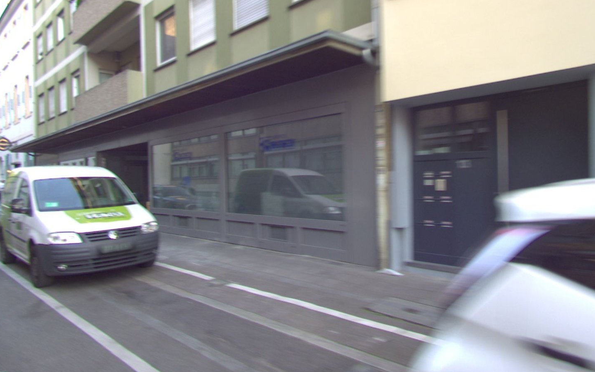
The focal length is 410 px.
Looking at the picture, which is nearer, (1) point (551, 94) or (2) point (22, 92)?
(1) point (551, 94)

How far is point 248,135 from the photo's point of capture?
27.8 ft

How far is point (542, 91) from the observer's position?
15.1ft

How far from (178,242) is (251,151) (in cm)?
289

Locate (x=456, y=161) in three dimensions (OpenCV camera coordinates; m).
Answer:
(2.10, -0.31, 5.36)

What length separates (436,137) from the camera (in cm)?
629

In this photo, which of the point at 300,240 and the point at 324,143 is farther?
the point at 300,240

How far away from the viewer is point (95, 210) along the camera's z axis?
6.64m

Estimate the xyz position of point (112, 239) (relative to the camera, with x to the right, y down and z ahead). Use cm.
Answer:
(-268, 76, 615)

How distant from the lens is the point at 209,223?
9551mm

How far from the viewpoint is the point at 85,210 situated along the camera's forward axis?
21.8 ft

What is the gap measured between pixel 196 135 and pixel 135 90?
11.4 feet

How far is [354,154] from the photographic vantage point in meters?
6.40

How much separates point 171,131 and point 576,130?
29.5 feet

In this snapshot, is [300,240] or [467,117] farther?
[300,240]

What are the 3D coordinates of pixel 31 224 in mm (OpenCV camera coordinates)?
(-3928, 561, 6304)

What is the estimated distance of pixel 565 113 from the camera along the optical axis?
174 inches

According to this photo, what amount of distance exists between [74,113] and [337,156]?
12563 mm

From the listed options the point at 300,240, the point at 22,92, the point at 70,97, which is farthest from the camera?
the point at 22,92

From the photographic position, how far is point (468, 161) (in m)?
5.28

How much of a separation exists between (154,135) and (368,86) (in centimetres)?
740

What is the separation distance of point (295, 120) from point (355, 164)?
5.25 feet

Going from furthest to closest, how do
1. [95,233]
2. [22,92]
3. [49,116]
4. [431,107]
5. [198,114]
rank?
[22,92] > [49,116] > [198,114] > [95,233] > [431,107]
